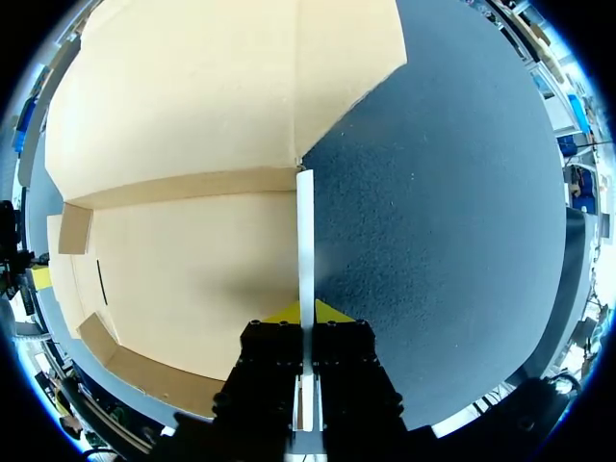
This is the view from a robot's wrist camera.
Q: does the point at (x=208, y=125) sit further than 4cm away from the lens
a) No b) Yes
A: b) Yes
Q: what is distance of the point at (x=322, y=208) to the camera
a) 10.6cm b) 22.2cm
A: a) 10.6cm
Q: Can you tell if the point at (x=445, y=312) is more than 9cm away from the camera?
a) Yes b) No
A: a) Yes
